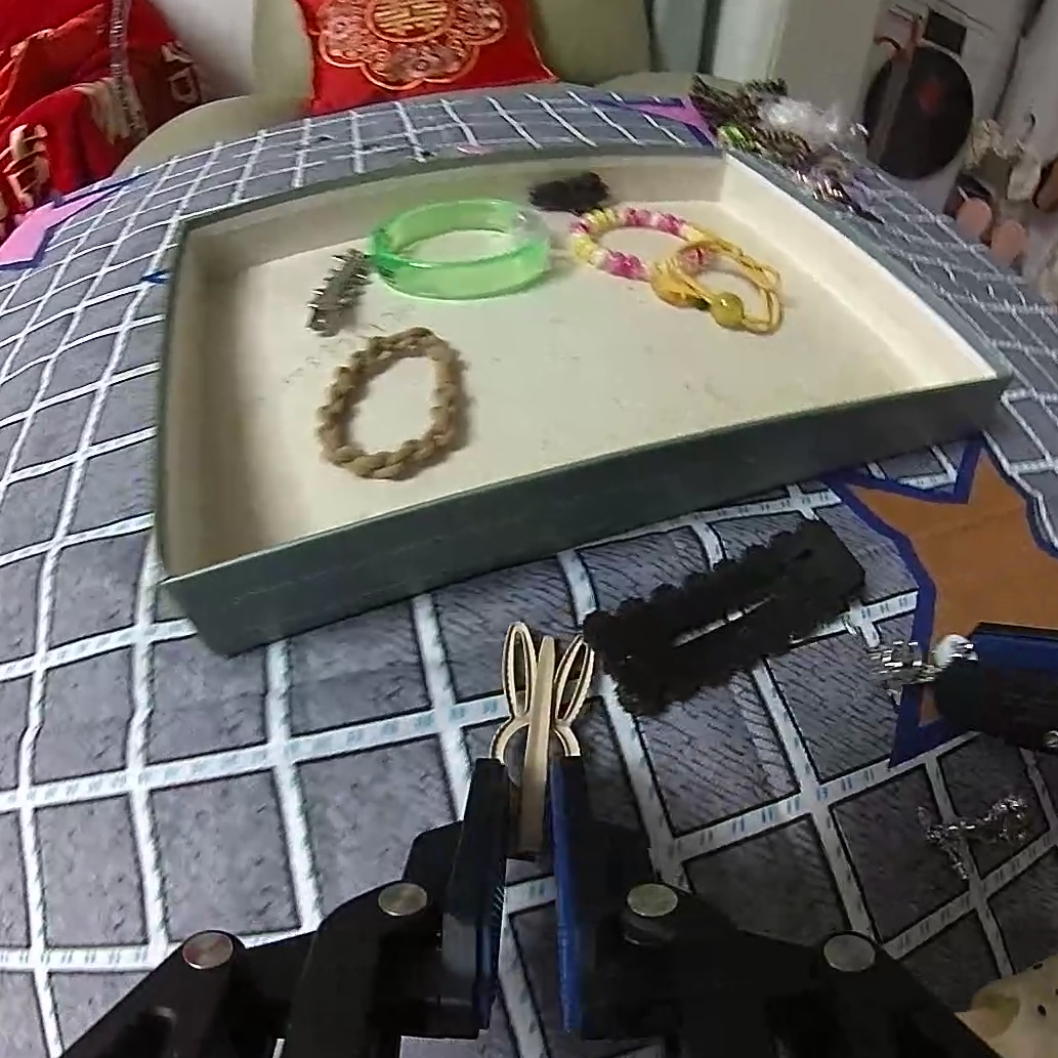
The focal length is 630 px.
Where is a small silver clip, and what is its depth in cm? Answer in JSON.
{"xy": [339, 287], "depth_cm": 21.6}
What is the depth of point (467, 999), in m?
0.06
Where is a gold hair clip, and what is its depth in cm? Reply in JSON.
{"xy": [539, 695], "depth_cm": 14.1}
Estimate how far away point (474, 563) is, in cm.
15.4
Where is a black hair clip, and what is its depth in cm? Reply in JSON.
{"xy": [724, 614], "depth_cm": 15.3}
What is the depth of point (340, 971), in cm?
6.0
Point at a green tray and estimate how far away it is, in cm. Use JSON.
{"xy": [421, 568], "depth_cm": 14.8}
